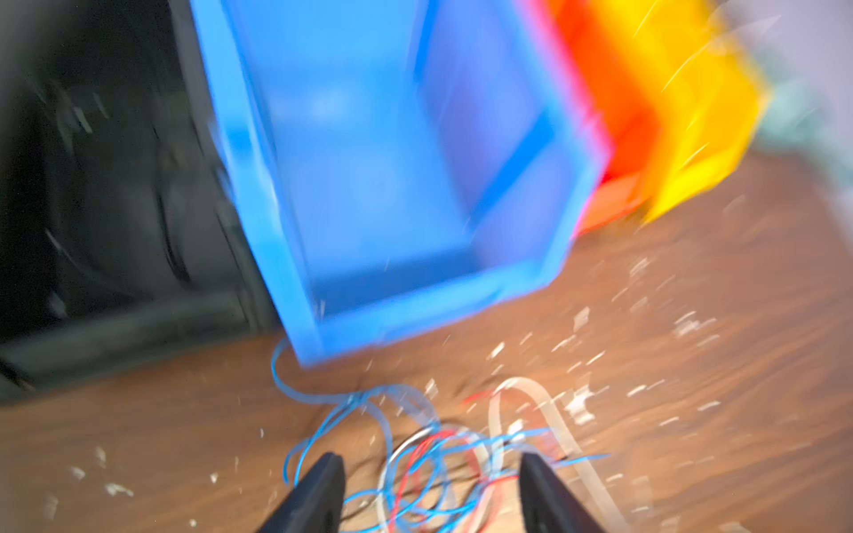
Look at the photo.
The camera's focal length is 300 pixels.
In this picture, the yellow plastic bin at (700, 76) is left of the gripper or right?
I'd say right.
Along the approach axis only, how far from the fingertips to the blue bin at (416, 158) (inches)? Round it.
About 8 in along the axis.
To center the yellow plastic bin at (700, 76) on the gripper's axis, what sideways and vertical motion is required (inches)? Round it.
Go 10 in right and 5 in up.
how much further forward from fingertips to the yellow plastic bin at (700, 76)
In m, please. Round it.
About 0.28 m.
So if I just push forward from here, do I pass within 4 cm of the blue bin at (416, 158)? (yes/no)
no
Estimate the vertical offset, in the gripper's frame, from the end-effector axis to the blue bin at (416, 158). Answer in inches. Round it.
It's 3 in up.
